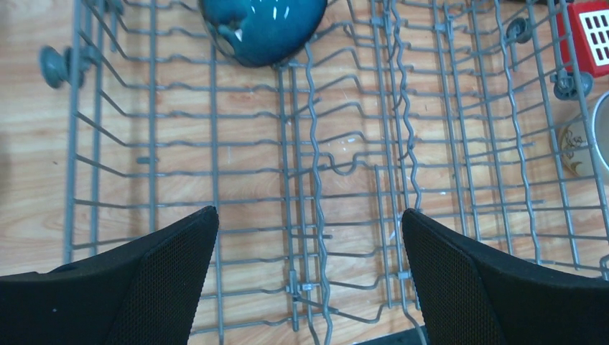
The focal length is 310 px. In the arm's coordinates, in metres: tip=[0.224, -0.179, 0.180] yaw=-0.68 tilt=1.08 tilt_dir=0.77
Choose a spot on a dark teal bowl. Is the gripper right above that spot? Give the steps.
Dark teal bowl: pixel (261, 30)
Where the gripper would land: (271, 224)
Gap right in the image ~ -0.025 m
Gap up in the image ~ 0.155 m
Image right, in the arm's axes = (cos(yaw), sin(yaw)) = (cos(-0.68), sin(-0.68)) = (0.778, -0.629)
Image up, in the arm's axes = (-sin(yaw), cos(yaw)) = (0.629, 0.778)
Move = gap right * image right + gap up * image up = -0.025 * (0.778, -0.629) + 0.155 * (0.629, 0.778) = (0.078, 0.136) m
Target = tip + move = (0.224, -0.179) + (0.078, 0.136) = (0.302, -0.043) m
Length of the move = sqrt(0.078**2 + 0.136**2) = 0.157 m
Lined up (within 0.02 m)? 0.157 >= 0.02, so no
